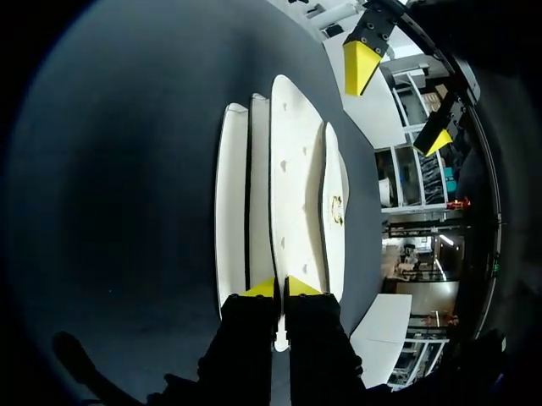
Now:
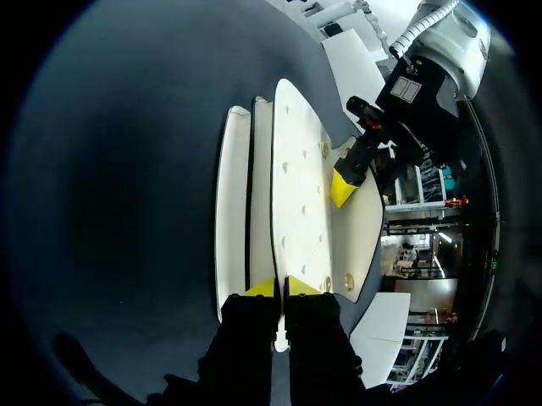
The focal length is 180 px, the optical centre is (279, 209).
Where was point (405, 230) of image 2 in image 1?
[406, 232]
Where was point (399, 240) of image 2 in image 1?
[400, 243]
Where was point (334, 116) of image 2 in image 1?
[334, 113]
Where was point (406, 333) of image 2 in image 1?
[407, 336]
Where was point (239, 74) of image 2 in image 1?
[237, 70]
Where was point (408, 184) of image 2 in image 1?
[410, 186]
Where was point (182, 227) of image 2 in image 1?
[175, 218]
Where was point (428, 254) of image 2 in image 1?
[429, 256]
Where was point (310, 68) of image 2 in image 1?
[310, 66]
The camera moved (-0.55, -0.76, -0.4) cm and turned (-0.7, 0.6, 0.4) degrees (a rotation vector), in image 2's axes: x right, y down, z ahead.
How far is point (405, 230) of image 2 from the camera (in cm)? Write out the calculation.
Same point in image 1: (406, 232)
Lens distortion: too large to triangulate
Depth ≈ 209.9 cm
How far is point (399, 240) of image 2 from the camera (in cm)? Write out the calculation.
Same point in image 1: (400, 243)
Lens distortion: too large to triangulate
Depth ≈ 318.5 cm
